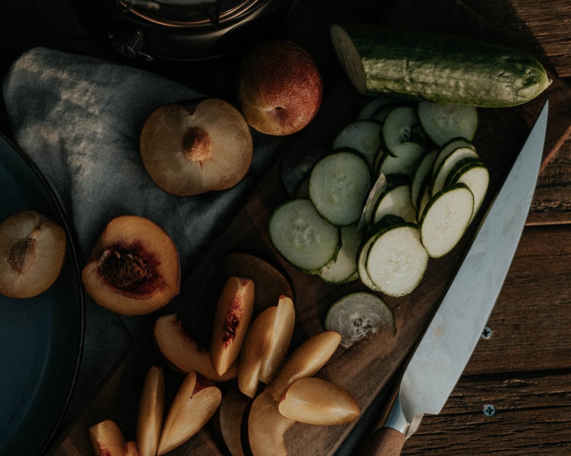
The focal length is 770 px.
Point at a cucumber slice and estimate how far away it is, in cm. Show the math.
Location: (340, 186)
Edges: (335, 225), (344, 149)
Apparent size = √((344 − 335)² + (225 − 149)²) = 77 px
Actual size ≈ 4.3 cm
Distance from the camera = focal length × actual size ÷ apparent size = 770 × 4.3 ÷ 77 = 43.0 cm
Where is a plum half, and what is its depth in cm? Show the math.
Location: (196, 147)
Edges: (140, 150), (252, 142)
Apparent size = √((252 − 140)² + (150 − 142)²) = 112 px
Actual size ≈ 6.2 cm
Distance from the camera = focal length × actual size ÷ apparent size = 770 × 6.2 ÷ 112 = 42.6 cm
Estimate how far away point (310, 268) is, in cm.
43.4
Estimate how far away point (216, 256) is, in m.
0.446
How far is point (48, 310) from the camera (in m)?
0.431
